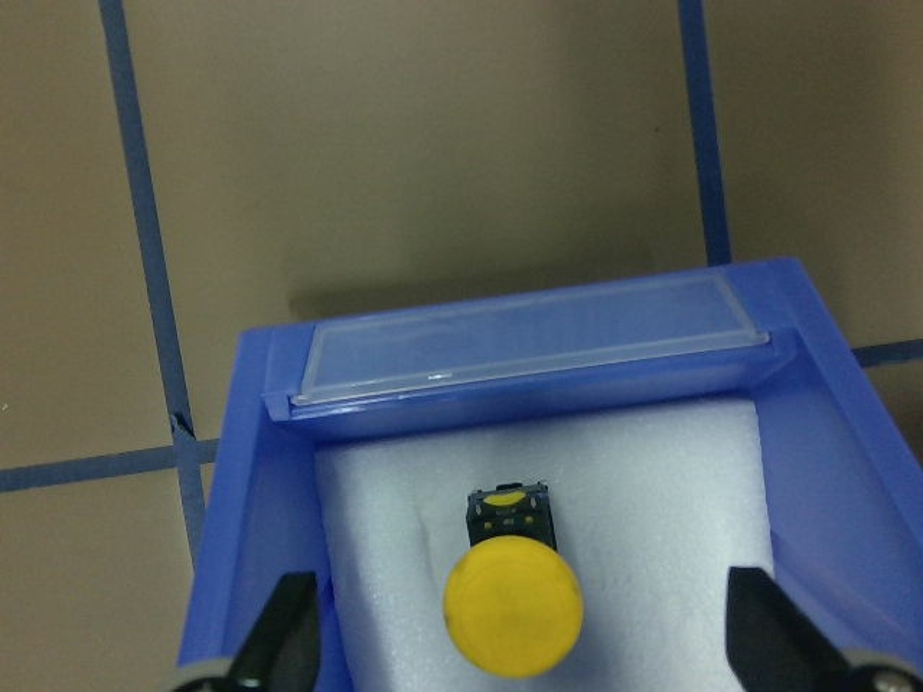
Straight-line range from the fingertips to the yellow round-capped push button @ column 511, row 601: 2.1 centimetres.
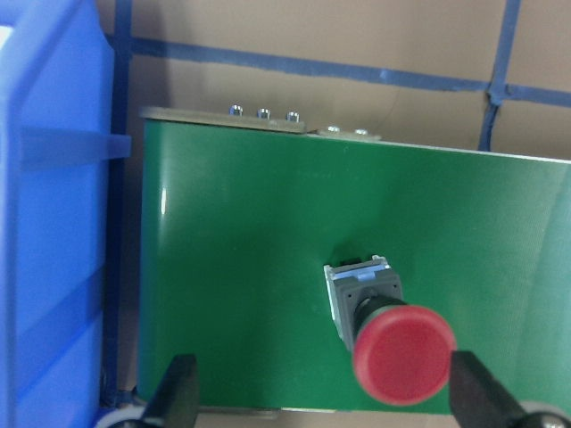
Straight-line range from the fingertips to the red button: 3.6 centimetres.
